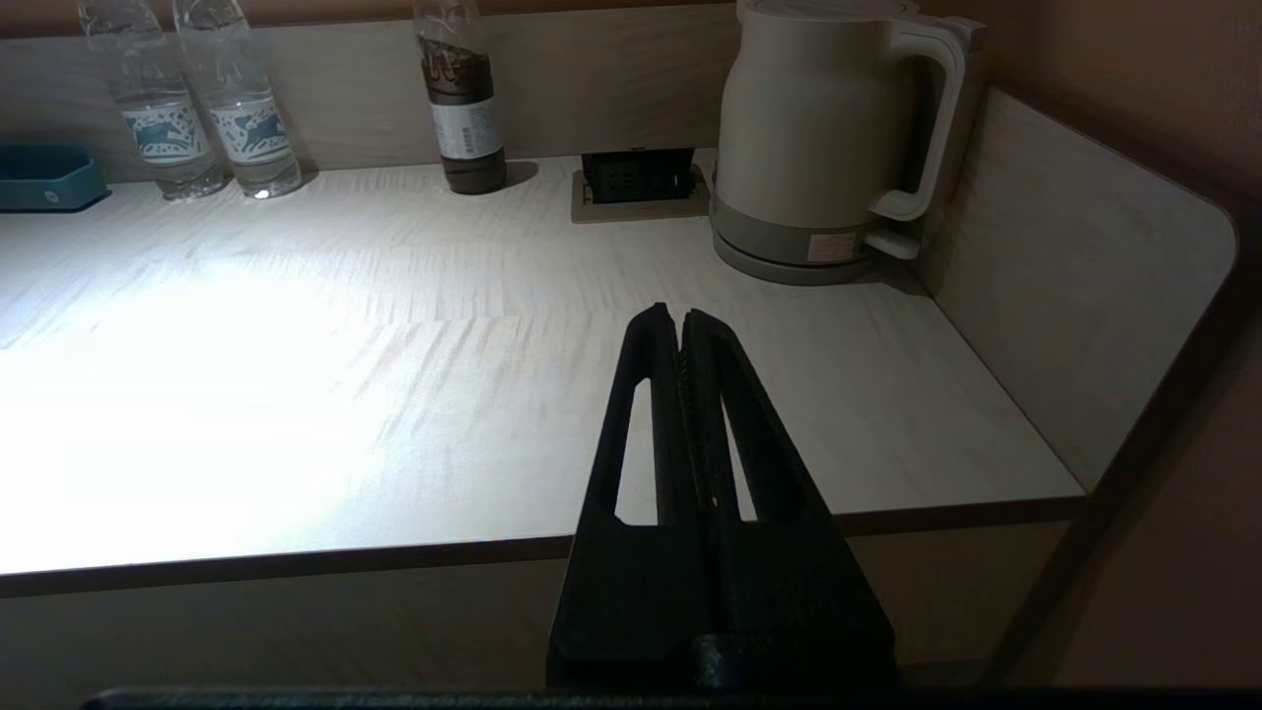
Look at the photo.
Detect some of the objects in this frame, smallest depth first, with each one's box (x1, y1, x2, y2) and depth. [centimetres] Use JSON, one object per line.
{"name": "beige electric kettle", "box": [711, 0, 982, 284], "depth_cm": 42.4}
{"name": "clear plastic water bottle", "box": [173, 0, 302, 199], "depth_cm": 60.3}
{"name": "clear plastic water bottle", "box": [78, 0, 224, 200], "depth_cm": 60.6}
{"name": "teal tray", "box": [0, 145, 108, 212], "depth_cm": 67.4}

